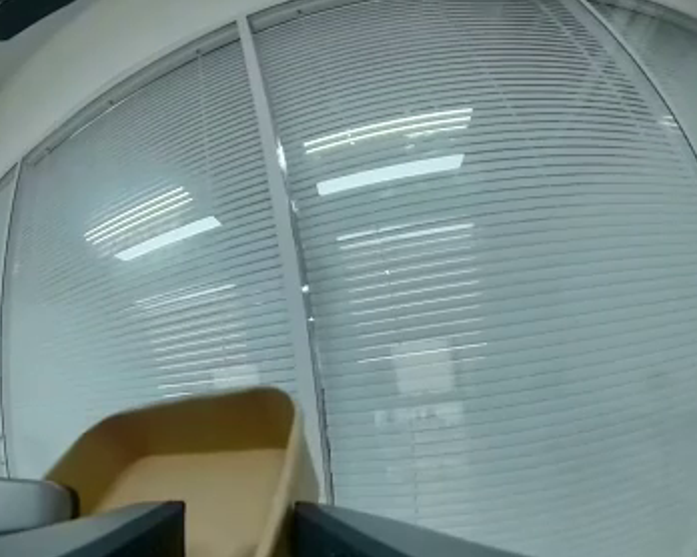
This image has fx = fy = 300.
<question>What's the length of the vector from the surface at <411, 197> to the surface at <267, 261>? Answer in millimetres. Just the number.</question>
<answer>298</answer>
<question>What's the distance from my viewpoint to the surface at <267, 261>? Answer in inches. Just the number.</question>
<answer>23.1</answer>
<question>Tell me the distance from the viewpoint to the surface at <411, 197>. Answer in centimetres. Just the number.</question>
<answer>60.8</answer>
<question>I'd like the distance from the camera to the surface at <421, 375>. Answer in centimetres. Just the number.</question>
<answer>50.3</answer>
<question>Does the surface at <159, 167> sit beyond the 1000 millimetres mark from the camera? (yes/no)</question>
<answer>No</answer>
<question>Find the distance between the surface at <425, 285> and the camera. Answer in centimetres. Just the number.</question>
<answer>55.1</answer>
